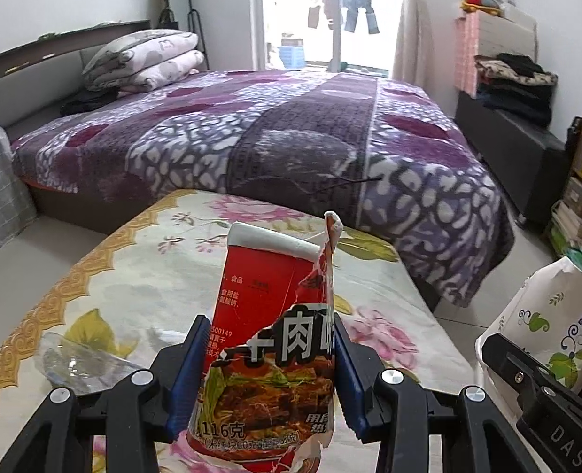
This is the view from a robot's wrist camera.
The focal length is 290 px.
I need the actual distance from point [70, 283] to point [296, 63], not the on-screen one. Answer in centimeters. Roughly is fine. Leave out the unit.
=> 259
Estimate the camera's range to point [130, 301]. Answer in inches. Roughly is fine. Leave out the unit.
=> 13
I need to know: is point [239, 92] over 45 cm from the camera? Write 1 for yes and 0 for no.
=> 1
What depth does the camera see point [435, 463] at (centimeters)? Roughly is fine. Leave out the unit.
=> 19
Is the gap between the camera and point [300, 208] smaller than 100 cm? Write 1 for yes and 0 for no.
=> 1
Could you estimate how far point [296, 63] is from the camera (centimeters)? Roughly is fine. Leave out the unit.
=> 230
